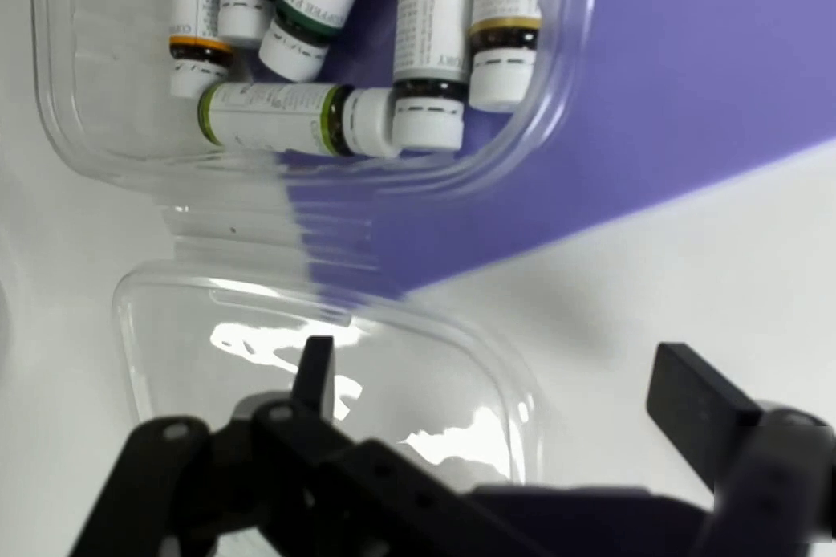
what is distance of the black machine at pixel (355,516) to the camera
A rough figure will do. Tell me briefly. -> That's 0.09 meters.
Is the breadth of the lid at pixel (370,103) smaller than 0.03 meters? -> yes
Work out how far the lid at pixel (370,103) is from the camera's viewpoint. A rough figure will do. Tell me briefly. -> I'd say 0.19 meters.
